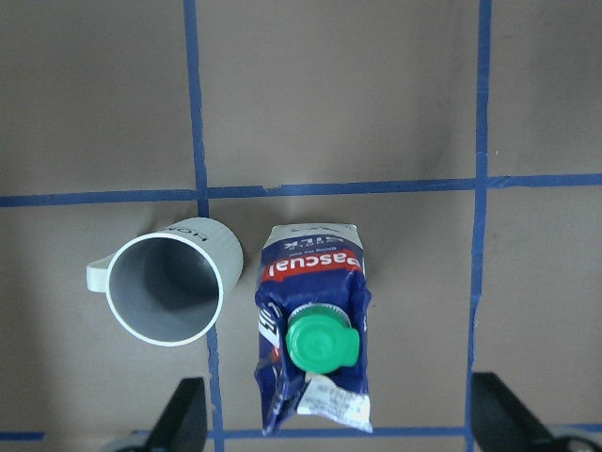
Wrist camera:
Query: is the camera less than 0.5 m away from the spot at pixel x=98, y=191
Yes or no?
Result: Yes.
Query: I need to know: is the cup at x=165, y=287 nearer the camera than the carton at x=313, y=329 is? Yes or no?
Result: No.
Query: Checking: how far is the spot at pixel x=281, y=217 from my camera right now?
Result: About 0.390 m.
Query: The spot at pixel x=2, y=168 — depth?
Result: About 0.389 m.
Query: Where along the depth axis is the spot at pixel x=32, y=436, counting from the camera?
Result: About 0.437 m.
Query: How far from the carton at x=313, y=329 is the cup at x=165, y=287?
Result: About 0.201 m.
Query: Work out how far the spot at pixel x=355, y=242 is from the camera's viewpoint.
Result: About 0.336 m.
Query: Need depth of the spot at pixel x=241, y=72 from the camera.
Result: About 0.369 m.
